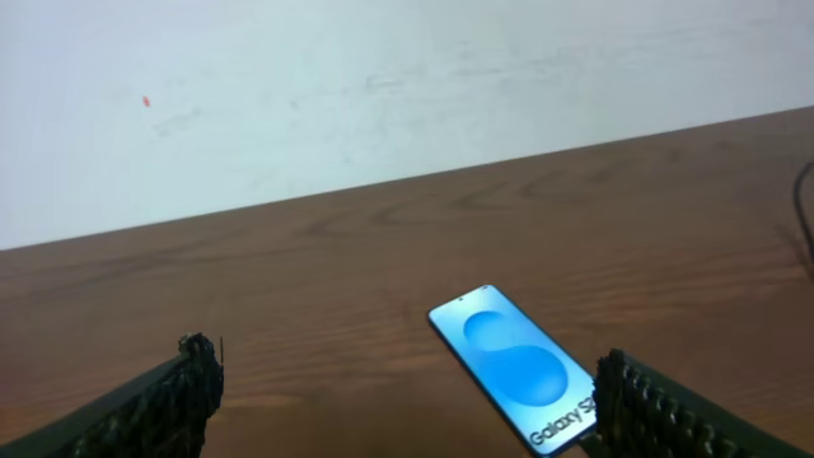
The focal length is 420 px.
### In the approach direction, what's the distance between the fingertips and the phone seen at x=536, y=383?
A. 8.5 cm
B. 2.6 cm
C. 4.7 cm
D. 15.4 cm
D

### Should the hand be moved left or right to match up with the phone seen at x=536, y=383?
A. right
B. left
A

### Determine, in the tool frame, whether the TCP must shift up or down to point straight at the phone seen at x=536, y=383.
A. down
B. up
A

